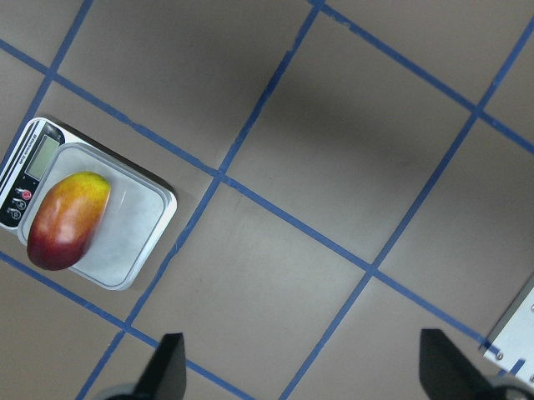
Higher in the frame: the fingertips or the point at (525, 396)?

In the frame, the fingertips appear higher than the point at (525, 396).

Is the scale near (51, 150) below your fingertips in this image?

No.

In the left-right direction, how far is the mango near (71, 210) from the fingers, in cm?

The TCP must translate sideways to align with the mango near (71, 210), by 22.1 centimetres left.

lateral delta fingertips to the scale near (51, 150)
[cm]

The lateral move that lines the hand up with the scale near (51, 150) is 27.9 centimetres left.

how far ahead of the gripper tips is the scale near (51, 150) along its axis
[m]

The remaining forward travel before the fingers are even with the scale near (51, 150) is 0.317 metres.

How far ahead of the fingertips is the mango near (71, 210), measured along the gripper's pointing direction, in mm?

The gripper's remaining advance to be level with the mango near (71, 210) is 245 millimetres.

